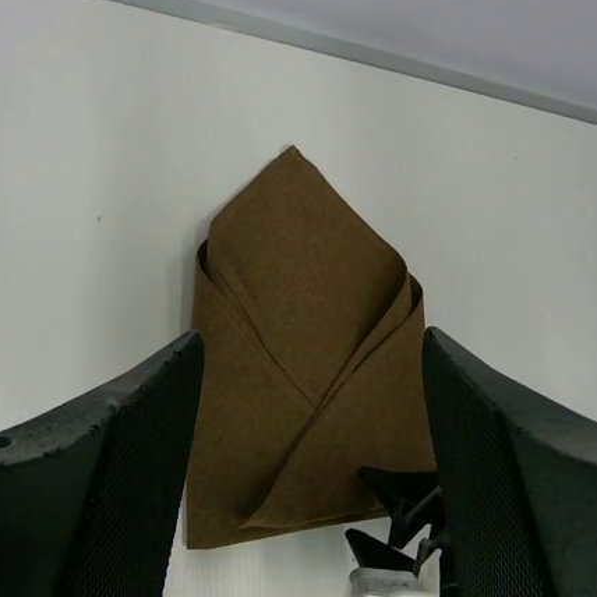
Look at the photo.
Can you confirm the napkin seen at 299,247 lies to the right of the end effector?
no
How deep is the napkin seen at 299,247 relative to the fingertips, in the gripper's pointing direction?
25.7 centimeters
